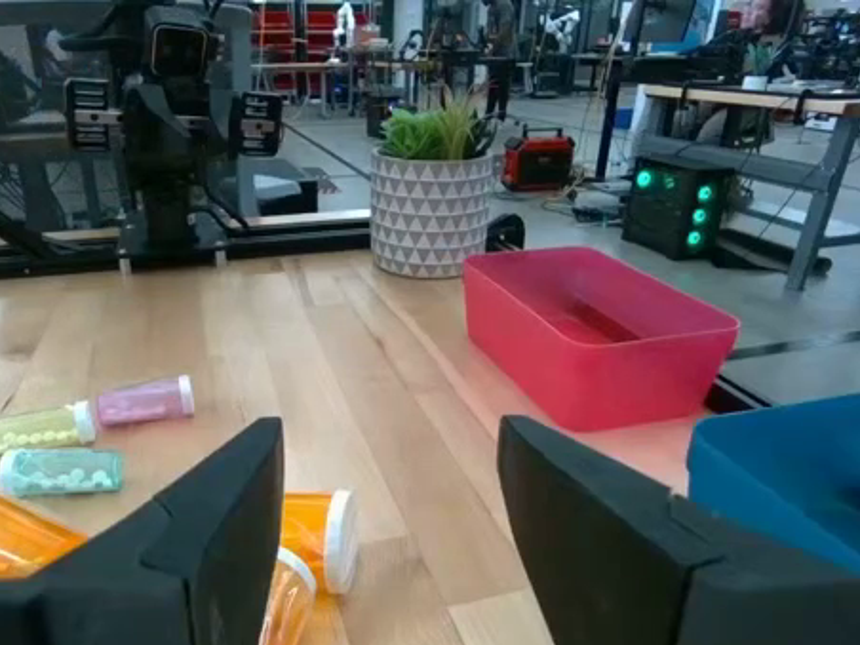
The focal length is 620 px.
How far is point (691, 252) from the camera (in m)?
2.900
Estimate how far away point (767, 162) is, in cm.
252.6
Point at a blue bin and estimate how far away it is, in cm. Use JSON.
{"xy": [826, 472], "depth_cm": 31.7}
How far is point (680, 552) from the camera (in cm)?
6.2
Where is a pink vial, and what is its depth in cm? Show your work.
Location: (153, 400)
Endpoints: (98, 410), (190, 394)
Apparent size = sqrt((190 - 98)**2 + (410 - 394)**2) = 93 px
True size ~ 6.0 cm
Distance = focal length * true size / apparent size = 620 * 6.0 / 93 = 40.0 cm
